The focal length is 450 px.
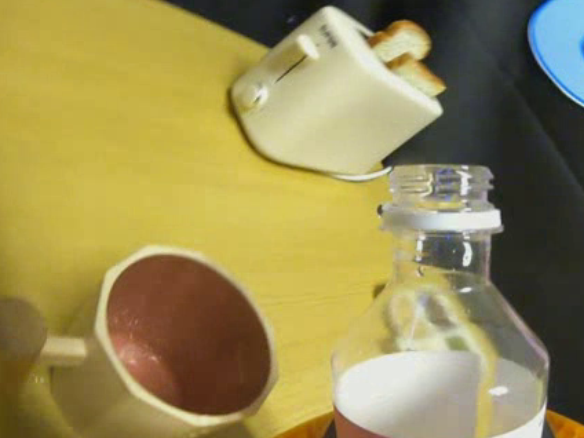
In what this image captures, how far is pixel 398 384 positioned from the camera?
0.095m

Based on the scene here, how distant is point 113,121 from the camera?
36.4 cm

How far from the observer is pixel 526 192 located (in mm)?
638

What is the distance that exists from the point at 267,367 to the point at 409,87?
0.398 m

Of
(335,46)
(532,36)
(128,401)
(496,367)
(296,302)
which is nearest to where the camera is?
(496,367)

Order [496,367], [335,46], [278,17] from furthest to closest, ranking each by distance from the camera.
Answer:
[278,17], [335,46], [496,367]

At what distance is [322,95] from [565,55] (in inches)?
18.86

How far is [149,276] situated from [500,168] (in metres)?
0.641

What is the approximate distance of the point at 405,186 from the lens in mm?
105

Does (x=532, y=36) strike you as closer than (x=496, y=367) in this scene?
No

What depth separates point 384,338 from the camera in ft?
0.337

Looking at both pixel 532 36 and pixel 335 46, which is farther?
pixel 532 36

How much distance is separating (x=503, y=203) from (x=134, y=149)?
21.95 inches

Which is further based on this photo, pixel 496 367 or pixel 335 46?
pixel 335 46

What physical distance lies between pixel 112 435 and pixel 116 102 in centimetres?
32.8

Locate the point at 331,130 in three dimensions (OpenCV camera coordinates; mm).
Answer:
(38, -107, 471)

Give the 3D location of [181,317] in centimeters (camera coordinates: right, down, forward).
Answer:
(-4.9, 4.6, 18.4)

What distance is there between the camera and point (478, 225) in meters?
0.097

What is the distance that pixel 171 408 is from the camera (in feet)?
0.369

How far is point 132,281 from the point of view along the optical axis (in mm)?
167

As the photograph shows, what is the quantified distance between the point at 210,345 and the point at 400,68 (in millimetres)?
392

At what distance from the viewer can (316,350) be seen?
0.326 meters

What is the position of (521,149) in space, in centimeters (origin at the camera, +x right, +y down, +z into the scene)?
(35.8, -13.3, 64.6)
